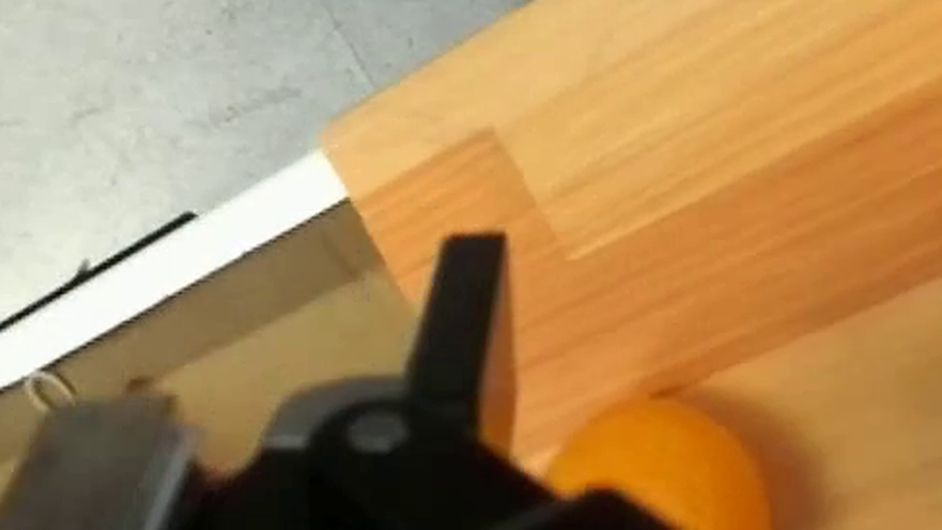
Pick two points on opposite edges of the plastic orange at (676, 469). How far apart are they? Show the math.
Real size ≈ 3.6 cm
Opposite edges: (580, 428), (772, 510)
Size in pixels = sqrt((772 - 580)^2 + (510 - 428)^2) = 209 px
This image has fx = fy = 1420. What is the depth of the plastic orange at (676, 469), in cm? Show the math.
Depth = focal length * real size / size in pixels = 1420 * 3.6 / 209 = 24.5 cm
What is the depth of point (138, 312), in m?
0.318
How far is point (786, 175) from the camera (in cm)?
23.9
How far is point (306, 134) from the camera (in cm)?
94.3
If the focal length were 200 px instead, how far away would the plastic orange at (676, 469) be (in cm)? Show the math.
Depth = focal length * real size / size in pixels = 200 * 3.6 / 209 = 3.4 cm
